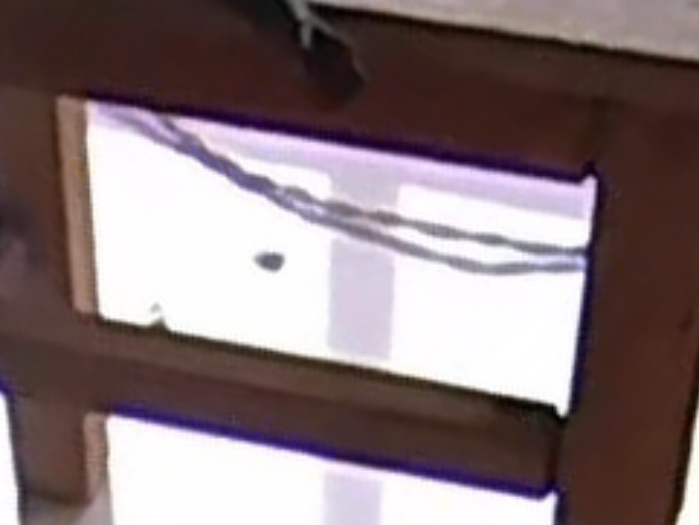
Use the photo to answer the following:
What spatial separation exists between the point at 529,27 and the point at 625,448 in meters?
0.160

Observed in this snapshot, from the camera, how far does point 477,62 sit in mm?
617

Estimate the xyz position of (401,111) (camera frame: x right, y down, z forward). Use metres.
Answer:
(0.015, -0.044, 0.634)

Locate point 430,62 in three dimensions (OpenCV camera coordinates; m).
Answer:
(0.023, -0.057, 0.620)

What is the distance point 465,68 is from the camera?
24.36 inches

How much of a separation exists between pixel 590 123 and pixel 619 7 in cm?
3.5

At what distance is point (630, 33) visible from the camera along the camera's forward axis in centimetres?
59.7

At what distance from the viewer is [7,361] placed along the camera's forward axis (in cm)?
76.0

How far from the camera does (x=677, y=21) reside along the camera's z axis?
0.601 meters

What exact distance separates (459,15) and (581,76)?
0.038 metres

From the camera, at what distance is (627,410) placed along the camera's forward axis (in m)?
0.688

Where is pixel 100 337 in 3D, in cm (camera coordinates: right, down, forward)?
(-8.5, 2.6, 74.4)

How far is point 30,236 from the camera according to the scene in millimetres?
963

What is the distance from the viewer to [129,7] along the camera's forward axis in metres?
0.637

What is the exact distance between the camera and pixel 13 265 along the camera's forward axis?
38.15 inches
